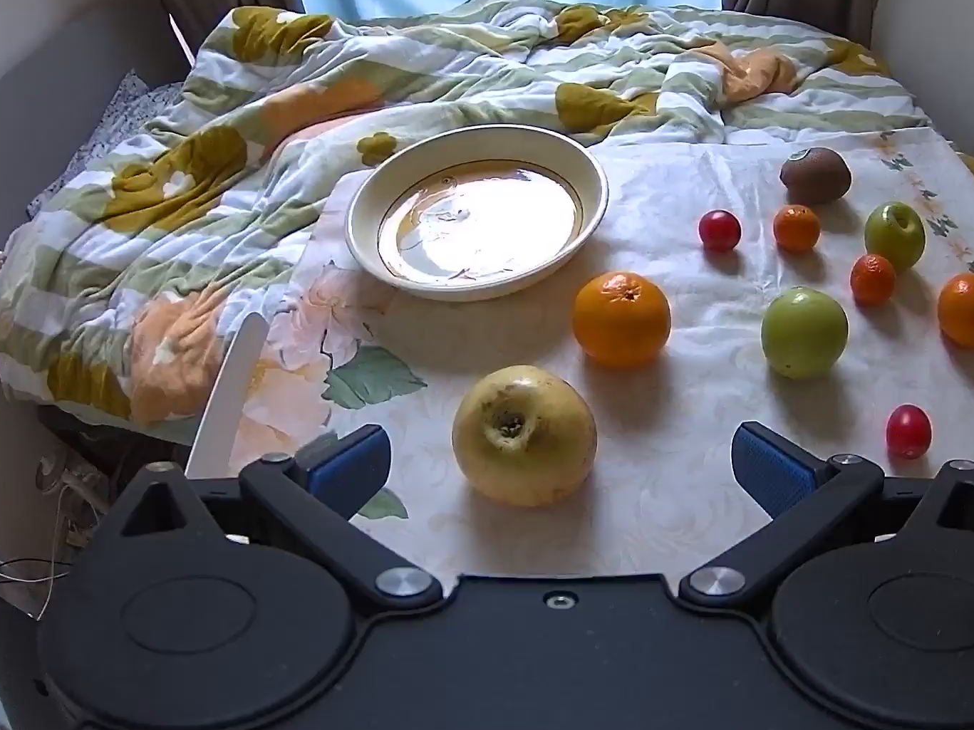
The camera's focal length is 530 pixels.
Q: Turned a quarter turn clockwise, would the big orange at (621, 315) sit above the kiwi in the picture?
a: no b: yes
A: b: yes
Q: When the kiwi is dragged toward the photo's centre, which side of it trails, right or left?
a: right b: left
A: a: right
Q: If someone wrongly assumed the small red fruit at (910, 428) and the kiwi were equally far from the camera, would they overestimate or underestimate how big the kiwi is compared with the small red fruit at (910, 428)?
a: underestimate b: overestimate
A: a: underestimate
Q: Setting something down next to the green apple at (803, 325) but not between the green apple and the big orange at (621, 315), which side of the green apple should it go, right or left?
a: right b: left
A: a: right
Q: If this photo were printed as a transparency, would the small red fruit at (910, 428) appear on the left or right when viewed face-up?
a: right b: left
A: a: right
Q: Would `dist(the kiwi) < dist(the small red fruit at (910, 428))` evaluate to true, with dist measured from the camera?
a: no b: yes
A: a: no
